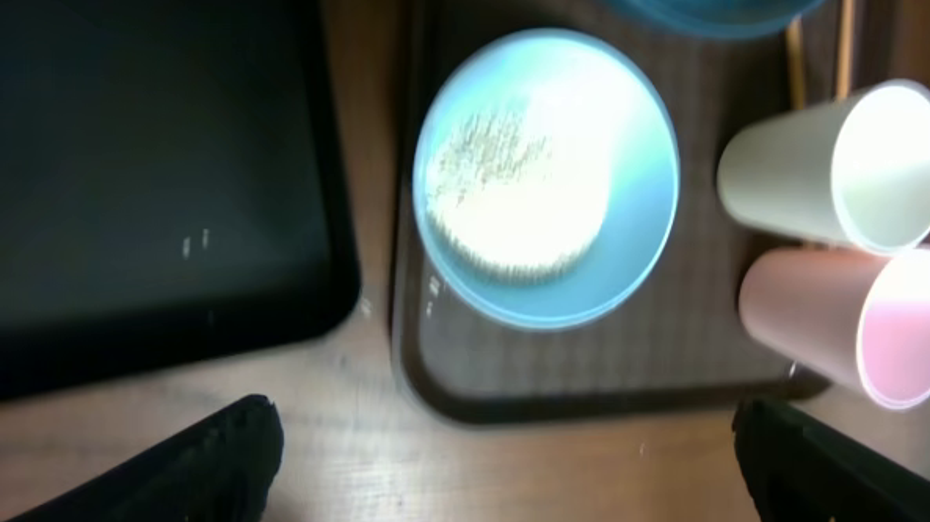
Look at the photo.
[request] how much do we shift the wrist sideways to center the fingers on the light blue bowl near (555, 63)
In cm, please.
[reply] right: 2 cm
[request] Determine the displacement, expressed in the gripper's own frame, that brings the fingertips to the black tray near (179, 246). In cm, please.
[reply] left: 14 cm, down: 2 cm, forward: 12 cm
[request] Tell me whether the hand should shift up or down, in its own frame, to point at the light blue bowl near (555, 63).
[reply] up
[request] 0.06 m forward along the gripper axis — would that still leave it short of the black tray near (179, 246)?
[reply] yep
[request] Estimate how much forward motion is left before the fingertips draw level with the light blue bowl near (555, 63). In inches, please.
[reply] 6 in
